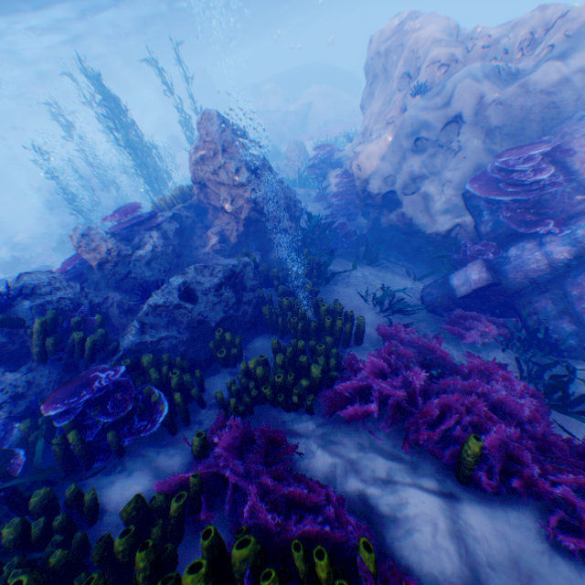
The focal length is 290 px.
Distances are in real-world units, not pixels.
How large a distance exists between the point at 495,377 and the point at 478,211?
14.6ft

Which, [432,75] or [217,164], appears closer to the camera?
[217,164]

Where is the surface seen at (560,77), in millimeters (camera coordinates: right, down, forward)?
(6001, -4815, 6543)

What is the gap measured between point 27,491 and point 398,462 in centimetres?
404

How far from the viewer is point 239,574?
2.15m

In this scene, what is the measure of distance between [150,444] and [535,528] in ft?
13.9

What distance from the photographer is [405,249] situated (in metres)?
9.74

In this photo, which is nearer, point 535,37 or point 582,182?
point 582,182

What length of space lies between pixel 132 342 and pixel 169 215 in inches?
178

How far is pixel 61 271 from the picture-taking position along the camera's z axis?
21.0 feet

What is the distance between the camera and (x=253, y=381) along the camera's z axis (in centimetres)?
426

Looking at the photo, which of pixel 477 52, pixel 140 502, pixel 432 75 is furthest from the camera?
pixel 432 75

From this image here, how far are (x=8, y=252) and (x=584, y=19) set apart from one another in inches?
1456

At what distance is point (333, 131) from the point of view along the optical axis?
25.0 meters

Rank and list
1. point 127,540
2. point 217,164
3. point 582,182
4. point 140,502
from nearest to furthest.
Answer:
point 127,540 < point 140,502 < point 582,182 < point 217,164

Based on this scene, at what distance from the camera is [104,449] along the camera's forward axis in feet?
12.5

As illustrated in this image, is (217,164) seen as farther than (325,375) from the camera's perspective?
Yes

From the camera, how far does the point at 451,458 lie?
3156 millimetres

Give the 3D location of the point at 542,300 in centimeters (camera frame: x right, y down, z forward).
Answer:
(486, 15, 569)

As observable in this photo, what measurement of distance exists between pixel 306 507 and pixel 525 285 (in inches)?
234

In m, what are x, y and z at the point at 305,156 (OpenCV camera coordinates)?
(0.82, -8.43, 18.16)

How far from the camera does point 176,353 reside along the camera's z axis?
16.2 ft

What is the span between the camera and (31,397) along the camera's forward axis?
4.38 metres
